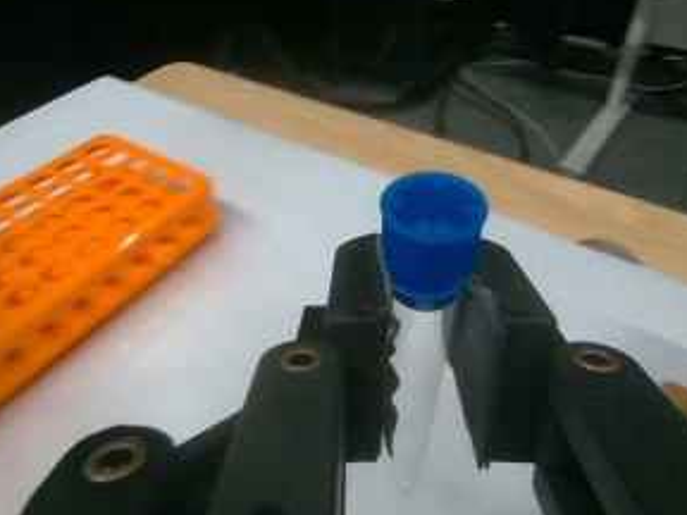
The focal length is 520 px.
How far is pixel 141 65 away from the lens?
1.375m

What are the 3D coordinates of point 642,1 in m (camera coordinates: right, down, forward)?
(0.788, -0.676, 1.313)

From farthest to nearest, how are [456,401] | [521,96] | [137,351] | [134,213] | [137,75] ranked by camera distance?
1. [521,96]
2. [137,75]
3. [134,213]
4. [137,351]
5. [456,401]

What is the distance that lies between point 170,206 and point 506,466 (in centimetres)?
25.1

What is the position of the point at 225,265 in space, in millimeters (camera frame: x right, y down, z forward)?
(-81, 6, 364)

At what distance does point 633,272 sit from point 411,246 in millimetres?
318

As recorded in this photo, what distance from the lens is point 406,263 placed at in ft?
0.229

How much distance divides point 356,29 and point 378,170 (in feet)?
3.940

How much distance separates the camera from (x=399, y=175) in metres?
0.456

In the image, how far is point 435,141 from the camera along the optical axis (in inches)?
19.21

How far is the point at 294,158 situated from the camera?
0.449 meters

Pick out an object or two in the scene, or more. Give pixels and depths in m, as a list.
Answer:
- blue cap (430, 239): 0.067 m

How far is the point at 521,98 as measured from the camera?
170.7 centimetres

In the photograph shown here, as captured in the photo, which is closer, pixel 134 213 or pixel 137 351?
pixel 137 351

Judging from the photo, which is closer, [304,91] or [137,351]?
[137,351]

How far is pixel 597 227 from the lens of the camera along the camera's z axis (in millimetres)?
390

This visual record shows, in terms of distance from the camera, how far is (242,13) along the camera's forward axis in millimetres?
1505

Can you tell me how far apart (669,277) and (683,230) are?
0.271 ft
